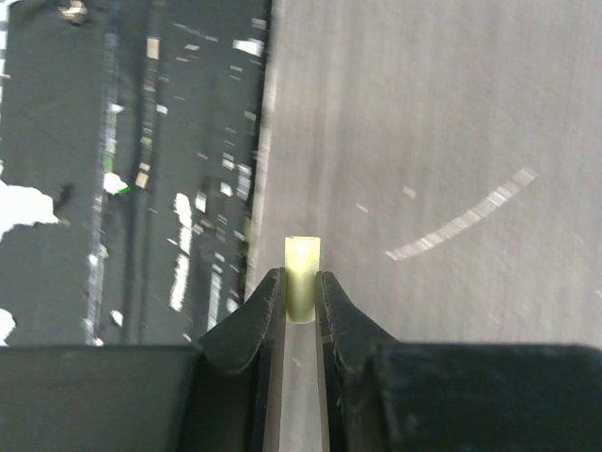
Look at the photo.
| front-most of the surface at [73, 194], the short pale yellow-green pen cap at [301, 268] | The short pale yellow-green pen cap at [301, 268]. |
| which farther the surface at [310, 292] vs the surface at [562, 430] | The surface at [310, 292]. |
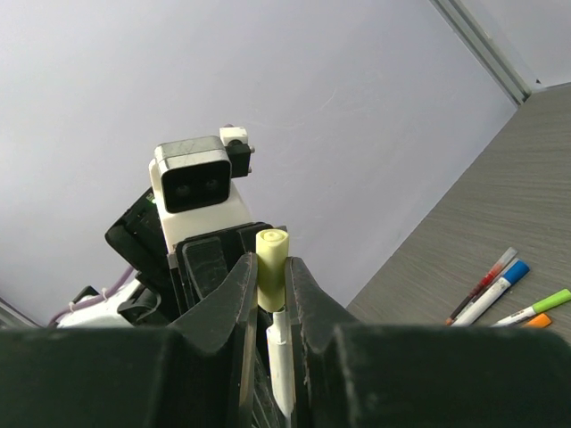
| front-most of the surface at [540, 143], the pen at [281, 357] | The pen at [281, 357]. |
| which farther the surface at [476, 37] vs the surface at [246, 391] | The surface at [476, 37]. |
